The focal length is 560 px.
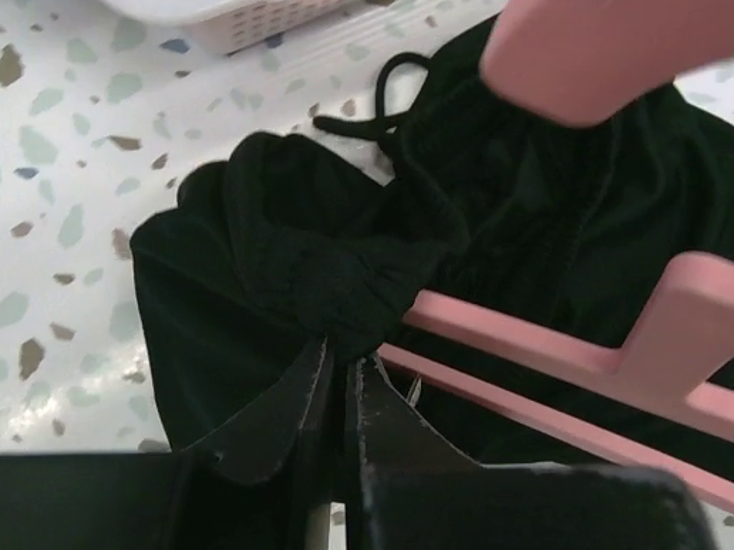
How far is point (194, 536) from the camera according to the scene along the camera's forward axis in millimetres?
35

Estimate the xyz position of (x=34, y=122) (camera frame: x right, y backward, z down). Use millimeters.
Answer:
(-185, -305, -85)

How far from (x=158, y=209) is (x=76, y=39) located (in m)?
0.113

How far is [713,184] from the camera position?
287 mm

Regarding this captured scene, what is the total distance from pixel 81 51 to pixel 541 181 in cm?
26.8

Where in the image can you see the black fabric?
(323, 282)

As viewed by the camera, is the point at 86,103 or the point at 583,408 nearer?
the point at 583,408

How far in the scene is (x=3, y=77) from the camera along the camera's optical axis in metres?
0.306

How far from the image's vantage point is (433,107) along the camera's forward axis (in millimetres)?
294

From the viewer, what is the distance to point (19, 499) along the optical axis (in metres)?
0.032

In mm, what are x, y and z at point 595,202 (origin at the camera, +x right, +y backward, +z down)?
(115, -276, -37)

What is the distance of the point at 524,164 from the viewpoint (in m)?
0.289

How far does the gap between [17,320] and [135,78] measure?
147 millimetres

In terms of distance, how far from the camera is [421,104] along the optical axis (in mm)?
300

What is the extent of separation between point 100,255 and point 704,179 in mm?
327

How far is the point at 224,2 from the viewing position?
0.216 meters

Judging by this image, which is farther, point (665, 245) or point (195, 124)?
point (195, 124)

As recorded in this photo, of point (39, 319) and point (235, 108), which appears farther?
point (235, 108)
